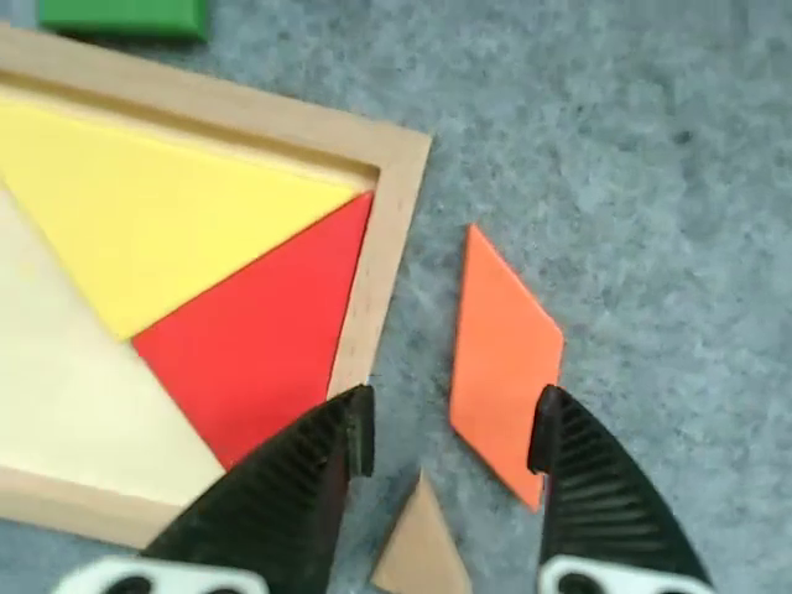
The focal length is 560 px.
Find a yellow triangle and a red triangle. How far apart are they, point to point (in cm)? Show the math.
Yellow triangle: at (150, 217), depth ≈ 12.6 cm
Red triangle: at (243, 355), depth ≈ 13.4 cm
Offset across the image ≈ 3.7 cm
Depth offset = 13.4 - 12.6 = 0.8 cm
Distance = sqrt(offset across the image^2 + depth offset^2) = sqrt(3.7^2 + 0.8^2) = 3.8 cm
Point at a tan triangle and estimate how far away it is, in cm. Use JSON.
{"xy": [418, 562], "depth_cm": 14.7}
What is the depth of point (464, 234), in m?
0.136
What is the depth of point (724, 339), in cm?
14.0
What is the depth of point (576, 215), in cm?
13.4
